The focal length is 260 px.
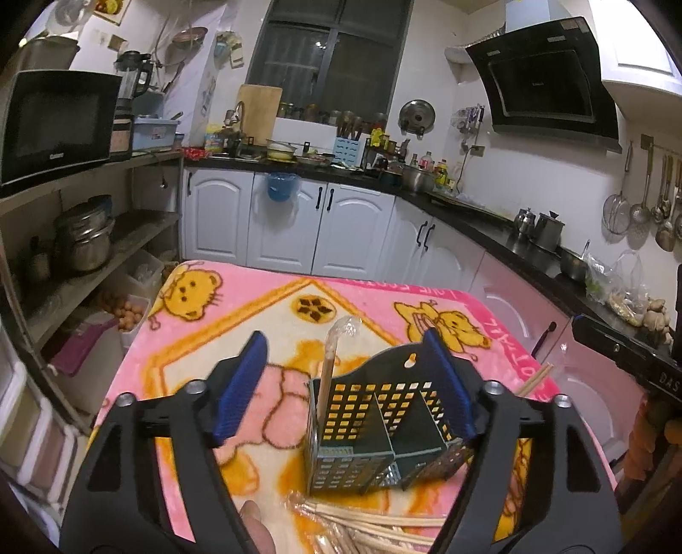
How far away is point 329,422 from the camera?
24.0 cm

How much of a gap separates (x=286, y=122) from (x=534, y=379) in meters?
1.979

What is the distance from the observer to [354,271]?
167.8 centimetres

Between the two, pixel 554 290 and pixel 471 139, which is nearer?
pixel 554 290

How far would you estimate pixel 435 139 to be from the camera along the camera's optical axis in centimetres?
183.4

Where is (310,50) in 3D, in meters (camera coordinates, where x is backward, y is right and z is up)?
(-1.544, -0.240, 1.778)

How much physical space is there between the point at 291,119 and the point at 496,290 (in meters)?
1.723

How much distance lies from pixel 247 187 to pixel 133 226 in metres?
0.655

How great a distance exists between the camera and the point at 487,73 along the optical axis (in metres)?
1.005

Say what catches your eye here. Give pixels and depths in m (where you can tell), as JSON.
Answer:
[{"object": "dark perforated utensil holder", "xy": [375, 431], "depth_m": 0.207}, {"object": "pink bear blanket", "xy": [273, 315], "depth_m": 0.461}, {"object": "microwave", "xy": [56, 124]}, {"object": "black counter", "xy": [512, 239]}]

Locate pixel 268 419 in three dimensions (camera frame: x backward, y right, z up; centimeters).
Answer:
(-27.4, -8.7, -18.0)

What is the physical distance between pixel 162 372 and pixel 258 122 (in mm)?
1800

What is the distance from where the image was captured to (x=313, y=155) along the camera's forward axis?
5.404 ft

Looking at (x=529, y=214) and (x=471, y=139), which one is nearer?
(x=529, y=214)

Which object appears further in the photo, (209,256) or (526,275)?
(209,256)

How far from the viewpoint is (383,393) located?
231 mm

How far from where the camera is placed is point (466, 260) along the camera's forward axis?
0.867 meters

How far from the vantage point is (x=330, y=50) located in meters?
1.527
